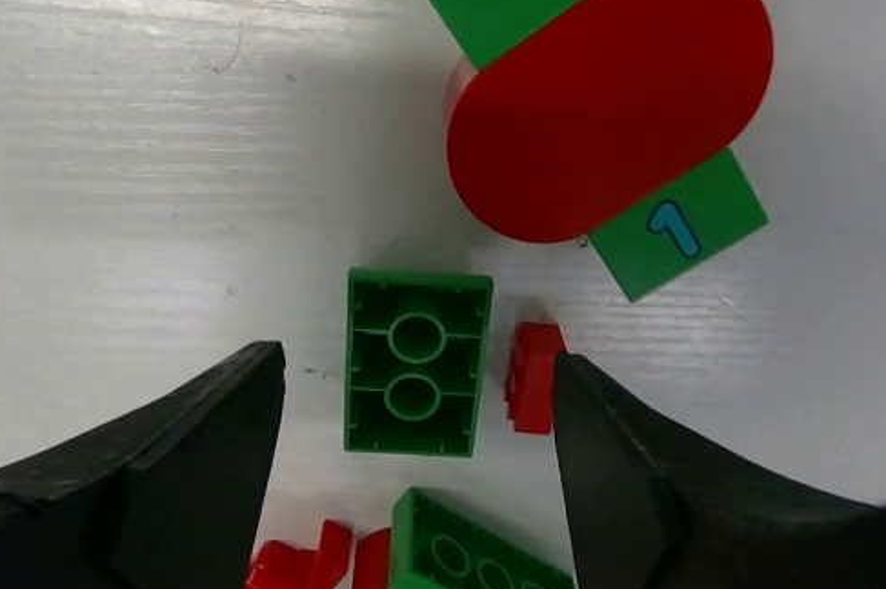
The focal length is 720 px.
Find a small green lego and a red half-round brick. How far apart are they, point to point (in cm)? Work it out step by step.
Small green lego: at (703, 213), depth: about 13.9 cm
Red half-round brick: at (646, 77), depth: about 12.7 cm
Gap across the image: about 2.7 cm
Depth gap = 13.9 - 12.7 = 1.2 cm
Distance = sqrt(gap across the image^2 + depth gap^2) = sqrt(2.7^2 + 1.2^2) = 3.0 cm
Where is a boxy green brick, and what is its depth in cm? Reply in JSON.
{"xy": [461, 573], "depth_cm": 19.4}
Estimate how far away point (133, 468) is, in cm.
8.2
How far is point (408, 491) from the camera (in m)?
0.206
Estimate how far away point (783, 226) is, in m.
0.174
